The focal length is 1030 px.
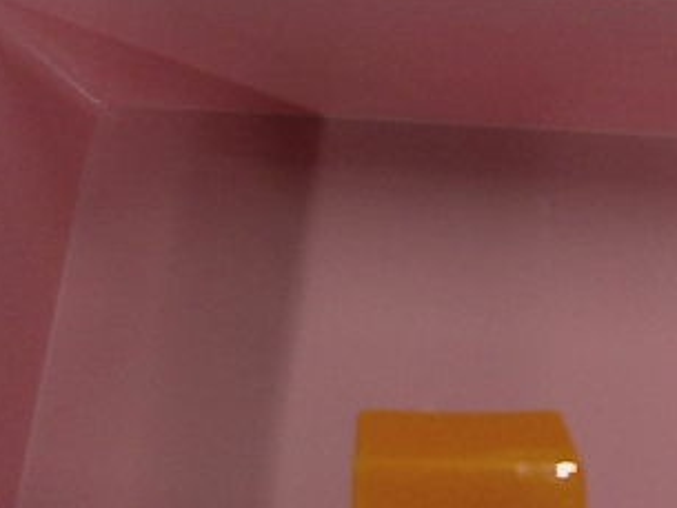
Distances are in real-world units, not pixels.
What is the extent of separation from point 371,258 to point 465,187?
43 mm

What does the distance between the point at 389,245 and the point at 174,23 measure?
11.1cm

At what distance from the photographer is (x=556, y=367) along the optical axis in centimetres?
35.6

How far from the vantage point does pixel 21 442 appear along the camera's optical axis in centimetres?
39.3

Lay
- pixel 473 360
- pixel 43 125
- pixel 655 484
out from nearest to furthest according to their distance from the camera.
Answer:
1. pixel 655 484
2. pixel 473 360
3. pixel 43 125

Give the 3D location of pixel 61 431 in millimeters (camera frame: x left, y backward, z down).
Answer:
(104, -395, 67)

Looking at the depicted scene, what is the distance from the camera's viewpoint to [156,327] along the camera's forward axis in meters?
0.394

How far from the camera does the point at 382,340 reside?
1.221ft

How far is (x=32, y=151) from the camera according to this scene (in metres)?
0.381

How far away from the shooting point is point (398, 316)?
373 mm

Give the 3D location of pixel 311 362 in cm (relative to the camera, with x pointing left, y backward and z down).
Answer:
(1.0, -37.7, 3.9)

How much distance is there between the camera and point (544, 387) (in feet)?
1.167

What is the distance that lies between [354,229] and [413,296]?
0.034m

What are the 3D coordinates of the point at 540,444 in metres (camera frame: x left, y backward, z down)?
(-0.028, -0.142, 0.026)

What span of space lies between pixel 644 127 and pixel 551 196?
4.1cm

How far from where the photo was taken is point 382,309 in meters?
0.374

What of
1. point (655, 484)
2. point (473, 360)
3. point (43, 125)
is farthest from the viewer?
point (43, 125)

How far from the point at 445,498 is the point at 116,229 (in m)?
0.288

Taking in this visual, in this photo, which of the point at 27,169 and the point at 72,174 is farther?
the point at 72,174

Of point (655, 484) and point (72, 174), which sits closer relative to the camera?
point (655, 484)

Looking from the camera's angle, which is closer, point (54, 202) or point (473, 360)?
point (473, 360)

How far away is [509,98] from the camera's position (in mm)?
355

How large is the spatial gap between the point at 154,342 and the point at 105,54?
109 millimetres
